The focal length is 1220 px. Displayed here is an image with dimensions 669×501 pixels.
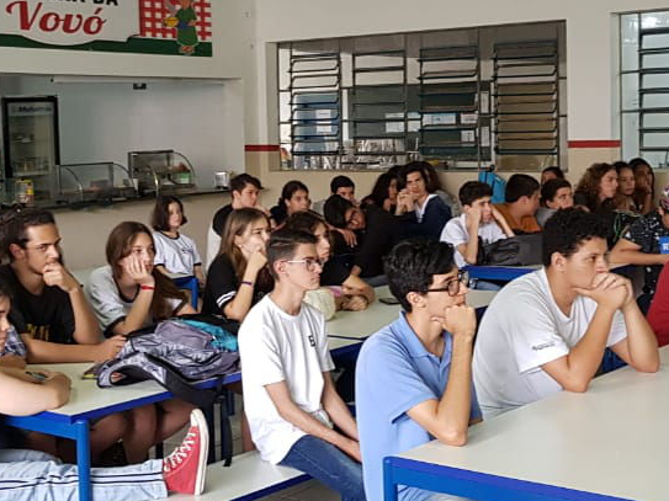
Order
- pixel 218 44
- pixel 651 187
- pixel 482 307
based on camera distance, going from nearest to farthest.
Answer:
1. pixel 482 307
2. pixel 651 187
3. pixel 218 44

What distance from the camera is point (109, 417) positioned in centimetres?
392

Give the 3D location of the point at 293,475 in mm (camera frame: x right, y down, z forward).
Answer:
(-108, 601, 3273)

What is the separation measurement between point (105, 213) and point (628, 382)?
20.3 ft

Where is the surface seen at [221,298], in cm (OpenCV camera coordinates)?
(-42, 18, 457)

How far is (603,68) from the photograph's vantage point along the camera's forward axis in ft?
27.5

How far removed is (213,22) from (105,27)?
1.18m

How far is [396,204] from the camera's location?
25.2 feet

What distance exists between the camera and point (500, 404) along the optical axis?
10.7 ft

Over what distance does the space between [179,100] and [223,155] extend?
64 cm

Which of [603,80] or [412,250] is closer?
[412,250]

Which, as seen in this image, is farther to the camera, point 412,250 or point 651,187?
point 651,187

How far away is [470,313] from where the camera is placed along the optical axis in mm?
2692

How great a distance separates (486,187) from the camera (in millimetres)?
6409

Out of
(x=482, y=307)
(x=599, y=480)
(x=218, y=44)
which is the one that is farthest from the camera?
(x=218, y=44)

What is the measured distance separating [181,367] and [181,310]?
95 centimetres

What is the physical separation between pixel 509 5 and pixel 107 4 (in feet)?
9.52

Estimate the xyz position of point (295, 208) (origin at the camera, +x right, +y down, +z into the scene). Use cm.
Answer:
(-23, -25, 726)

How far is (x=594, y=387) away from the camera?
312 centimetres

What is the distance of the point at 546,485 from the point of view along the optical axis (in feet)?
7.58

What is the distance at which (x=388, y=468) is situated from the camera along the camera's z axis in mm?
2528

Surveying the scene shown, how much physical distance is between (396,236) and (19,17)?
11.0 feet

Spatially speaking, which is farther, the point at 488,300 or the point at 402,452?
the point at 488,300
